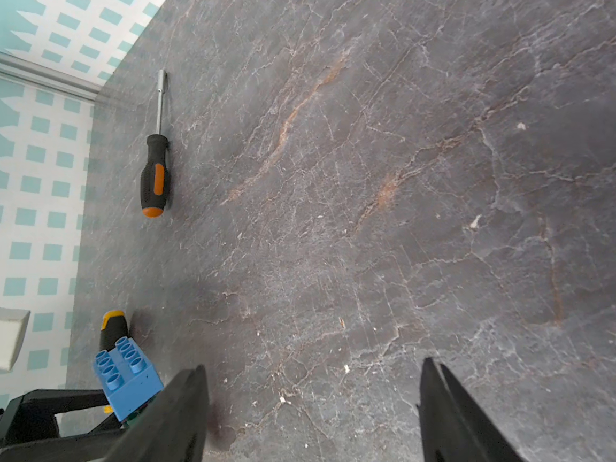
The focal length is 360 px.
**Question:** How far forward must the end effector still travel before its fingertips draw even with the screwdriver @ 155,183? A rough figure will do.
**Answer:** About 32 centimetres

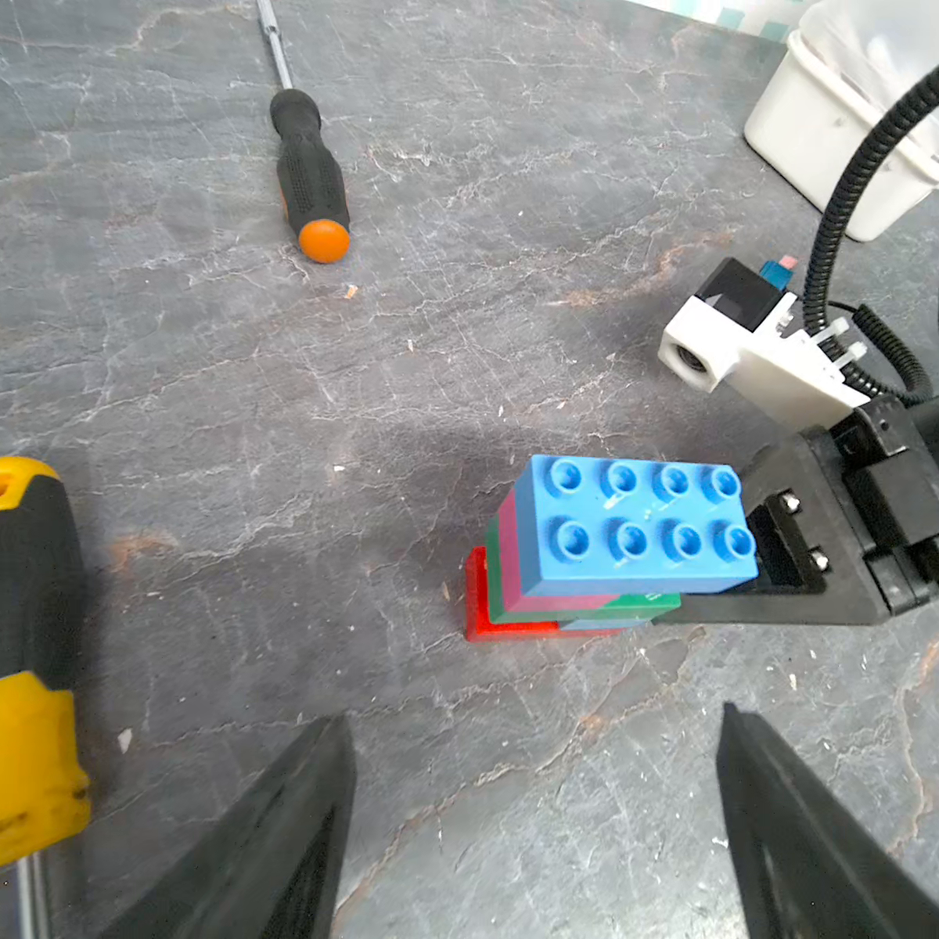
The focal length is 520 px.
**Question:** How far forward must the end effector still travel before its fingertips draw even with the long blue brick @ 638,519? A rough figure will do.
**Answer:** About 6 centimetres

